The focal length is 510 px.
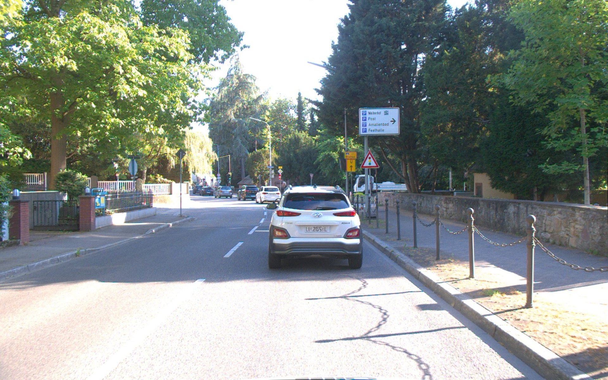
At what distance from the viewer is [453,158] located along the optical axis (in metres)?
23.5

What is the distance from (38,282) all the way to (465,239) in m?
9.68

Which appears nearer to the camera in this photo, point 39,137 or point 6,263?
point 6,263

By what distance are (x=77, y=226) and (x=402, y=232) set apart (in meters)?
11.5

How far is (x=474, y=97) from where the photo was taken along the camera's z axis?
2349cm

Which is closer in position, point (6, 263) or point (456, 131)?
point (6, 263)

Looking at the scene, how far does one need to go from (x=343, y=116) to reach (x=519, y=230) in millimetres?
20402

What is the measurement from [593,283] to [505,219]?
25.7 ft

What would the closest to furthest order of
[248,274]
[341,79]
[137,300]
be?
[137,300]
[248,274]
[341,79]

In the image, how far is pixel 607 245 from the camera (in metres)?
9.48

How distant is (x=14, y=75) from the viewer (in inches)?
831

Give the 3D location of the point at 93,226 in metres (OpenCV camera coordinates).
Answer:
(-7.70, 1.35, 18.27)

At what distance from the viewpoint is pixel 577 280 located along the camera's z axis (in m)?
7.43

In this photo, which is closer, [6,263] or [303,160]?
[6,263]

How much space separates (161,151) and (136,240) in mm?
32204

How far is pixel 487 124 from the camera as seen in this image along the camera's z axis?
21317 millimetres

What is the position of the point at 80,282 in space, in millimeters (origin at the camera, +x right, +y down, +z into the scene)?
(-3926, 1565, 8783)

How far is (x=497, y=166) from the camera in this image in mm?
20888

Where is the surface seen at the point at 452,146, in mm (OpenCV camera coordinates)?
(7265, -1948, 25813)

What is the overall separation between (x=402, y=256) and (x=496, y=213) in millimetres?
6198

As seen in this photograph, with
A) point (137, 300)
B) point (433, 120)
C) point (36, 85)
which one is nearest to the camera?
point (137, 300)

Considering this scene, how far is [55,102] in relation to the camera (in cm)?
2074

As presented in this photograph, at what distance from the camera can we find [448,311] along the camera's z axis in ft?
21.3
